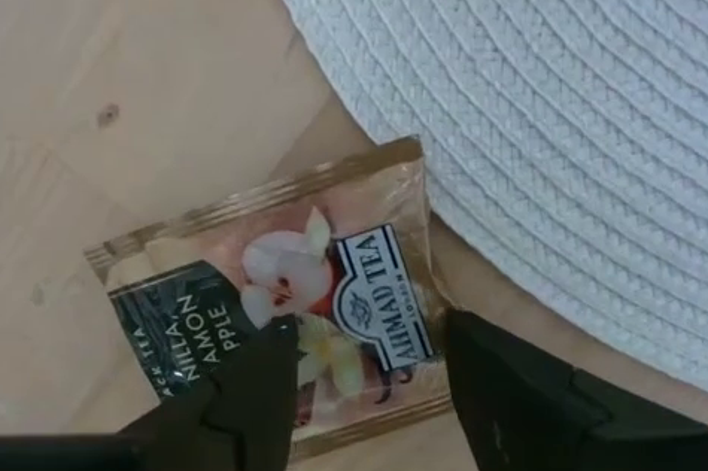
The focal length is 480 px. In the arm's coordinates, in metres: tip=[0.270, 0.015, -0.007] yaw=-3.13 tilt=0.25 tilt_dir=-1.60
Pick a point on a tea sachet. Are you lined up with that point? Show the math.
Tea sachet: at (288, 310)
Where the gripper would land: (367, 324)
Offset right in the image: about -0.017 m
Offset up in the image: about 0.004 m
Image right, in the arm's axes = (cos(yaw), sin(yaw)) = (cos(-3.13), sin(-3.13)) = (-1.000, -0.012)
Image up, in the arm's axes = (-sin(yaw), cos(yaw)) = (0.012, -1.000)
Move = offset right * image right + offset up * image up = -0.017 * (-1.000, -0.012) + 0.004 * (0.012, -1.000) = (0.017, -0.004) m
Target = tip + move = (0.270, 0.015) + (0.017, -0.004) = (0.287, 0.011) m
Length of the move = sqrt(0.017^2 + (-0.004)^2) = 0.017 m
Lined up (within 0.02 m)? 0.017 < 0.02, so yes
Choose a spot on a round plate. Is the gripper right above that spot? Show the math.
Round plate: at (588, 145)
Where the gripper would land: (367, 324)
Offset right in the image: about 0.048 m
Offset up in the image: about 0.039 m
Image right, in the arm's axes = (cos(yaw), sin(yaw)) = (cos(-3.13), sin(-3.13)) = (-1.000, -0.012)
Image up, in the arm's axes = (-sin(yaw), cos(yaw)) = (0.012, -1.000)
Move = offset right * image right + offset up * image up = 0.048 * (-1.000, -0.012) + 0.039 * (0.012, -1.000) = (-0.048, -0.040) m
Target = tip + move = (0.270, 0.015) + (-0.048, -0.040) = (0.222, -0.025) m
Length of the move = sqrt((-0.048)^2 + (-0.040)^2) = 0.062 m
Lined up (within 0.02 m)? 0.062 >= 0.02, so no
